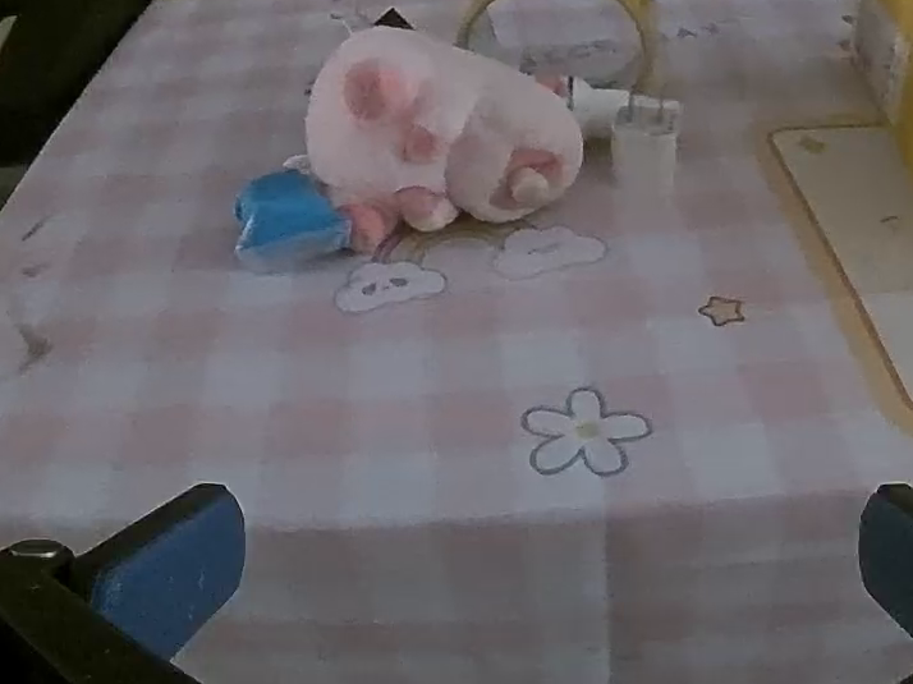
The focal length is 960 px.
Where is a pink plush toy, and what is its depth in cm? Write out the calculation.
Pixel: (423, 128)
Opposite edges: (307, 153), (559, 98)
Apparent size = sqrt((559 - 307)^2 + (153 - 98)^2) = 258 px
Physical size: about 10.1 cm
Distance = focal length * physical size / apparent size = 960 * 10.1 / 258 = 37.6 cm
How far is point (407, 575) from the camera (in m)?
0.287
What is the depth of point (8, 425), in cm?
30.3
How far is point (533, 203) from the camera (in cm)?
37.7
